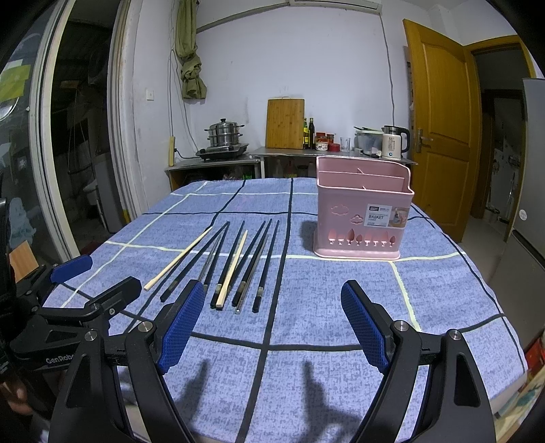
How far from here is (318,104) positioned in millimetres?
1500

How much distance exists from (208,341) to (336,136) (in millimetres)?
1782

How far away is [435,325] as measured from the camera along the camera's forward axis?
168 mm

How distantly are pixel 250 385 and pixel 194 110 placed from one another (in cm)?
206.6

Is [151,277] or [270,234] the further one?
[270,234]

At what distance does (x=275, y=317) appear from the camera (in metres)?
0.21

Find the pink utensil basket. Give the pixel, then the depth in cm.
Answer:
(362, 217), 27.7 cm

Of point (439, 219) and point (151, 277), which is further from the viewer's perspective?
point (439, 219)

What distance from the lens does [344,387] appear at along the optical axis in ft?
0.44

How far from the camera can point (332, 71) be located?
52.89 inches

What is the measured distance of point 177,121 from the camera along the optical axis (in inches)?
57.20

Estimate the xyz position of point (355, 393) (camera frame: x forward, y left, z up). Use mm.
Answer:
(127, -72, -139)

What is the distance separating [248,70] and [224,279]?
186.6cm

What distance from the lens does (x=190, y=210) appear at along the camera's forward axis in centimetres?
51.4

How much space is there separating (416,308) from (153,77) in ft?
5.88

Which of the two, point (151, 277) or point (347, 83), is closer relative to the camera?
point (151, 277)

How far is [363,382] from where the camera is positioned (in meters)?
0.13

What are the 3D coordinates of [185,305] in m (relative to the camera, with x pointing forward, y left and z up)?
(0.086, 0.039, -0.035)
